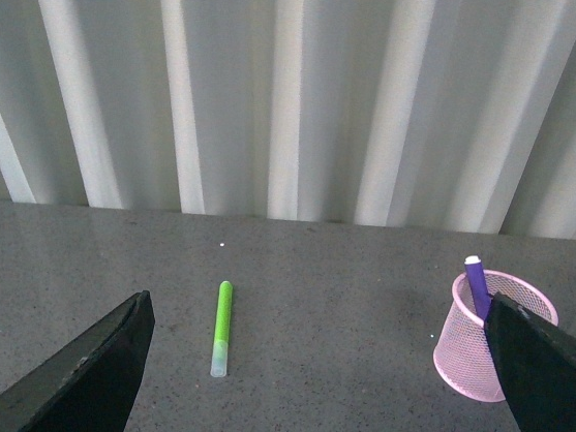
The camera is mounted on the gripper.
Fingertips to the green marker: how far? 364 millimetres.
